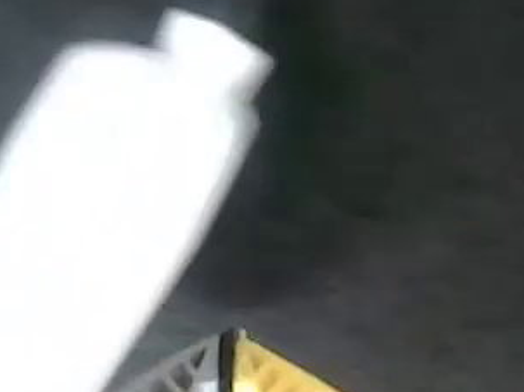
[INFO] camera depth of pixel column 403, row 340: 13.4 cm
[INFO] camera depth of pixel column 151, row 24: 11.2 cm
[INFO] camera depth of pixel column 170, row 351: 13.5 cm
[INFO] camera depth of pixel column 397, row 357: 13.6 cm
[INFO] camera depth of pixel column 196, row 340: 13.4 cm
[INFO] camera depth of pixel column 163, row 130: 10.0 cm
